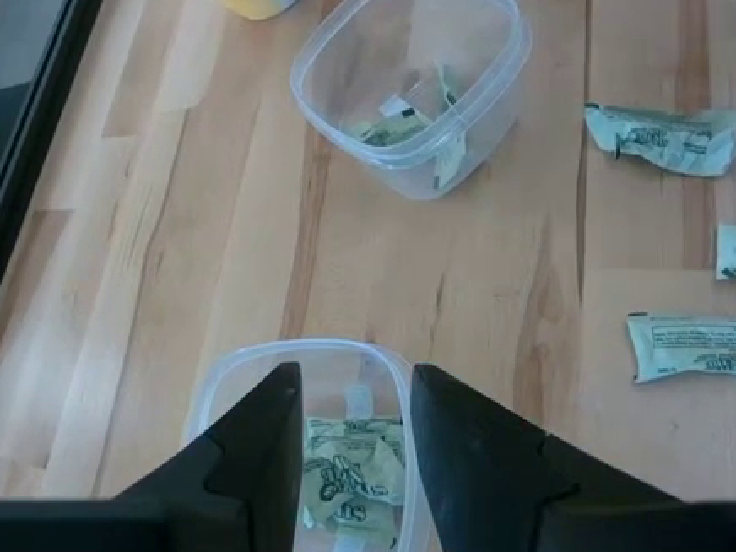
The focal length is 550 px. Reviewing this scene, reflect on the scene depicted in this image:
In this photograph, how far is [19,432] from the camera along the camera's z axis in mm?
296

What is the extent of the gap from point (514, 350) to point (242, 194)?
167 mm

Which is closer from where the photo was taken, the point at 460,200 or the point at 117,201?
the point at 460,200

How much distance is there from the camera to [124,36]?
15.63 inches

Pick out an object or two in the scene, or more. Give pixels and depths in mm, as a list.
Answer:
- cup (351, 465): 206 mm

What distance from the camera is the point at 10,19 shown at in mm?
2292

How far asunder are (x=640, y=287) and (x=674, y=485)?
0.070 metres

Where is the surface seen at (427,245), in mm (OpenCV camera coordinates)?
(26, -14, 251)

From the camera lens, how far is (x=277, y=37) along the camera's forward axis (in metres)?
0.335

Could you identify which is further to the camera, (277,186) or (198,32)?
(198,32)

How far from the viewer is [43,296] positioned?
0.329 meters

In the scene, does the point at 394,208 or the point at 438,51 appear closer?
the point at 394,208

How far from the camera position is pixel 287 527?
81 millimetres

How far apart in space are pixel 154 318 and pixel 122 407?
0.166 ft

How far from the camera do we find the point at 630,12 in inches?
10.18

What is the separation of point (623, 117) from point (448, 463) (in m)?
0.189

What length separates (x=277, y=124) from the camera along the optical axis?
1.017ft

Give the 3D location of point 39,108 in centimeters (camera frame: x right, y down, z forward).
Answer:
(-24.3, -12.4, 38.3)
